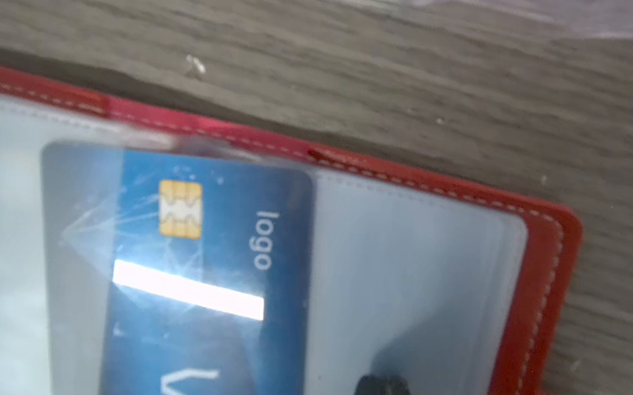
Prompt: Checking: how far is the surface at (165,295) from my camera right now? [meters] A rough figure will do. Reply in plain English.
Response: The depth of the surface at (165,295) is 0.10 m.

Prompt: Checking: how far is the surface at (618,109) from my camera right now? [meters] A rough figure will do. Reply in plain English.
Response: The depth of the surface at (618,109) is 0.08 m.

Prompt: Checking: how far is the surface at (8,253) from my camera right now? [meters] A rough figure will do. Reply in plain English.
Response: The depth of the surface at (8,253) is 0.11 m.

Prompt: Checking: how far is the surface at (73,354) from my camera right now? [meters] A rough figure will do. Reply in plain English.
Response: The depth of the surface at (73,354) is 0.11 m.

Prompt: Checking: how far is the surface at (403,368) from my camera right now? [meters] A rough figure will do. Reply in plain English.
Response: The depth of the surface at (403,368) is 0.10 m.

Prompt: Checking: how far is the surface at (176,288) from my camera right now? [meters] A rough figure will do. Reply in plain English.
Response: The depth of the surface at (176,288) is 0.10 m.

